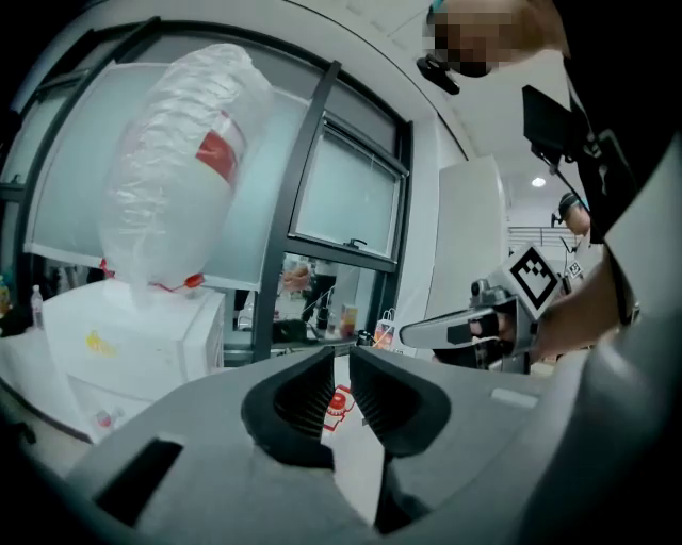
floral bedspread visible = no
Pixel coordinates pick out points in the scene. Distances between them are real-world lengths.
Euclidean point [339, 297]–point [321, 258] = 43 cm
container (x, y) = [337, 406]
